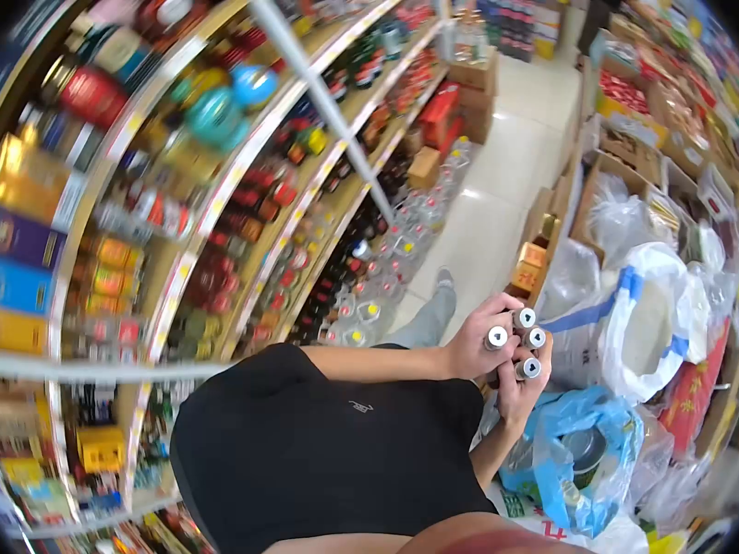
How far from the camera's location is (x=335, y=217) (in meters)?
1.17

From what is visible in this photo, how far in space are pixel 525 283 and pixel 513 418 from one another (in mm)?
753

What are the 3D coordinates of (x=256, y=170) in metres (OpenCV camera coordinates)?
(-0.347, -0.330, 0.789)

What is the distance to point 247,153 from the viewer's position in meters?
0.60

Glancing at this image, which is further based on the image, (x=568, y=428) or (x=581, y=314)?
(x=581, y=314)

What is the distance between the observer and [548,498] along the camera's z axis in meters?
0.33

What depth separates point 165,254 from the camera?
57.7cm

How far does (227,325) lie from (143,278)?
32.7 cm

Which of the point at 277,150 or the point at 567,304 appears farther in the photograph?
the point at 277,150

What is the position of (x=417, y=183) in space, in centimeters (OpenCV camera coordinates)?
(27.2, -52.7, 153.1)

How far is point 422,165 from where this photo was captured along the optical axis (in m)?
1.47

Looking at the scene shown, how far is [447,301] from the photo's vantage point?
1.37 metres

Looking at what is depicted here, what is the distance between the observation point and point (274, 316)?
42.72 inches

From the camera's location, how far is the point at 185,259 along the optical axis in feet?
1.91

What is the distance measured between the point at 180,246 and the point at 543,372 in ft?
2.51

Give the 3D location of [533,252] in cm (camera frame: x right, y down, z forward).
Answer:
(68.8, -10.6, 105.9)

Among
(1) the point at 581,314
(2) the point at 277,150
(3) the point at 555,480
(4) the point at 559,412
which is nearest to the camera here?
(3) the point at 555,480

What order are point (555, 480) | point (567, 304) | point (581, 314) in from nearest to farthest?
1. point (555, 480)
2. point (581, 314)
3. point (567, 304)

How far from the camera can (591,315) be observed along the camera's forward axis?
1.671ft

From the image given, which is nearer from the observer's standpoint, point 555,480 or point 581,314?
point 555,480

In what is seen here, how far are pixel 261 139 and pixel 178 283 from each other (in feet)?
1.34

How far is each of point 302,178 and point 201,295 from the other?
50.1 cm

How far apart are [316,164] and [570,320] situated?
89.9 cm
